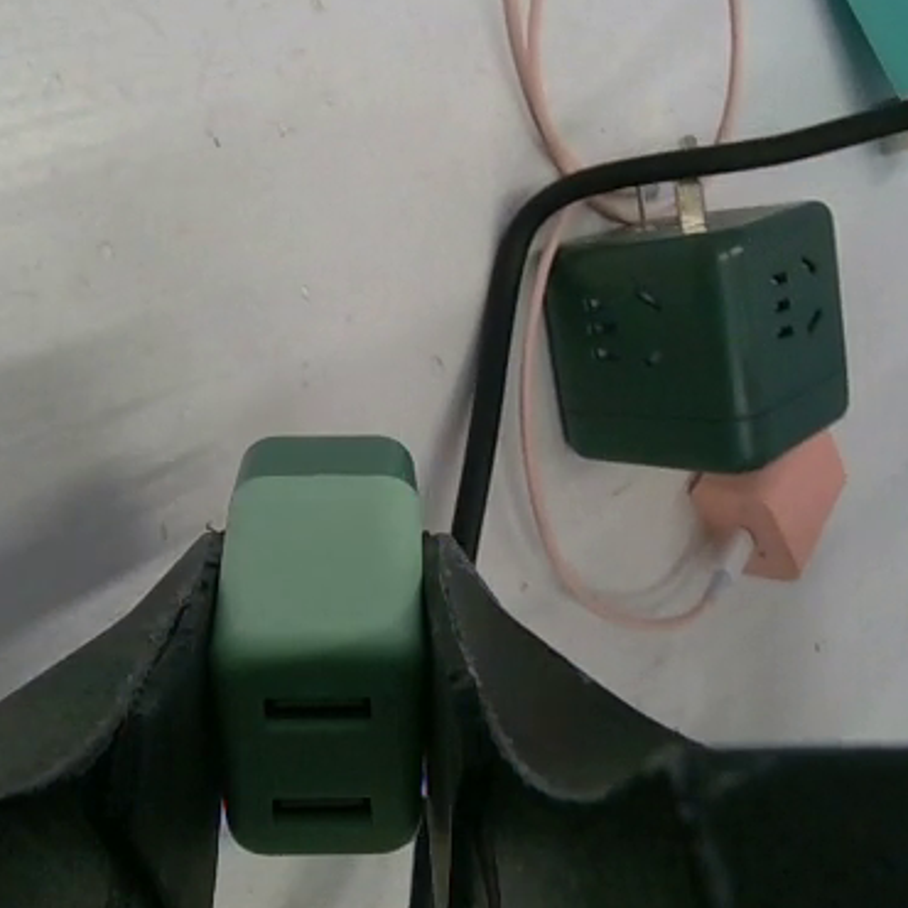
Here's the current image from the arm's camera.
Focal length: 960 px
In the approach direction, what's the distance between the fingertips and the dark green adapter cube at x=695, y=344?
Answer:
0.071 m
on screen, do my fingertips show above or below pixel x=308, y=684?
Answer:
above
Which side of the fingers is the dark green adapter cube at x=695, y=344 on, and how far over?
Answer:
right: 0.079 m
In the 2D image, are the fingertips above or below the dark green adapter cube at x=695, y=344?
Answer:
below
